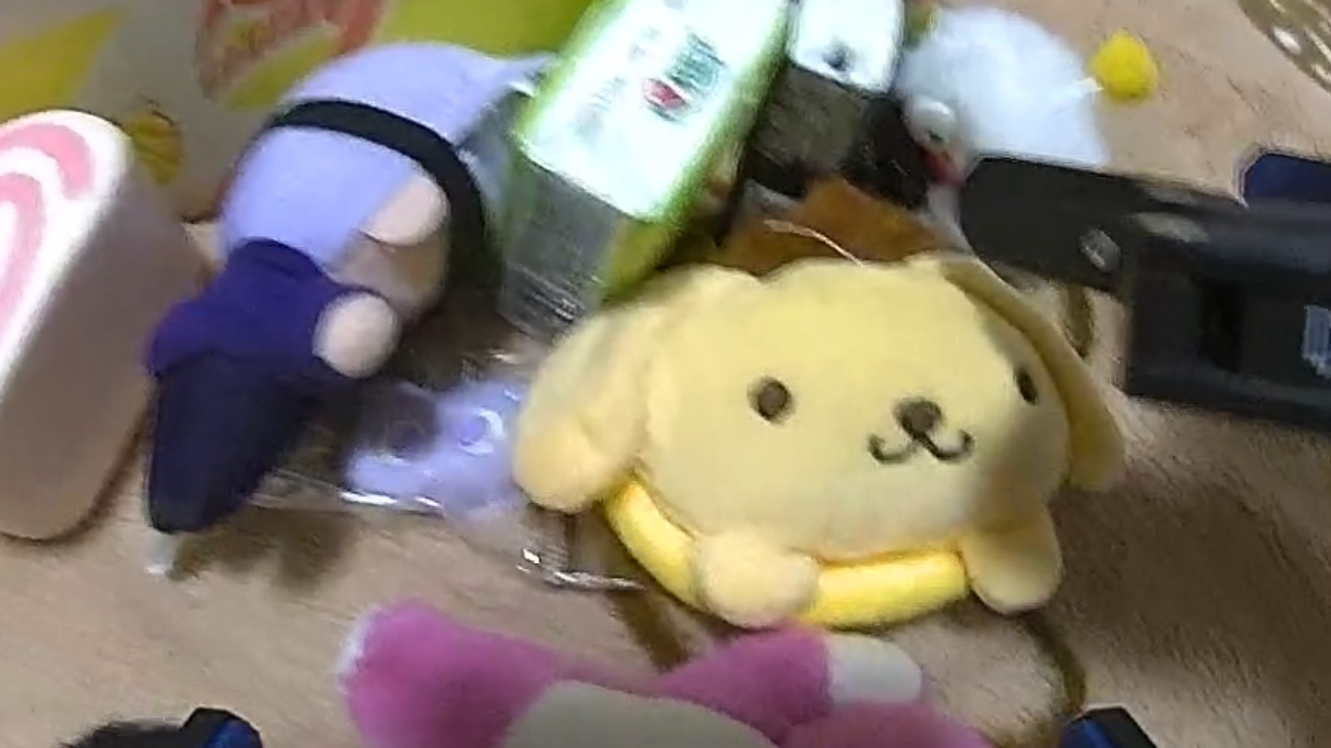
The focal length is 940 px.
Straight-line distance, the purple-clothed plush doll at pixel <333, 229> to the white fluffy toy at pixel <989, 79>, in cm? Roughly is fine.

about 14 cm

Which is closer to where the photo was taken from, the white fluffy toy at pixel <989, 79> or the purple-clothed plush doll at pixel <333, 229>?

the purple-clothed plush doll

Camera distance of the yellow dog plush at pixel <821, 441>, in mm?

about 153 mm

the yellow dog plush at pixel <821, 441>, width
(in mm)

about 65 mm

